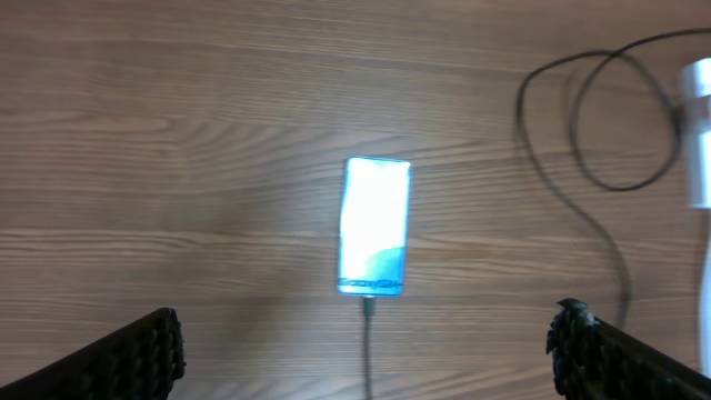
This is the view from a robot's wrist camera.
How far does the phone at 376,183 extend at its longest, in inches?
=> Roughly 6.2 inches at its longest.
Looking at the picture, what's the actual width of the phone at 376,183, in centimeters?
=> Just about 7.8 centimeters.
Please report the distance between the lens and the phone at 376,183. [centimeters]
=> The camera is 42.0 centimeters from the phone at 376,183.
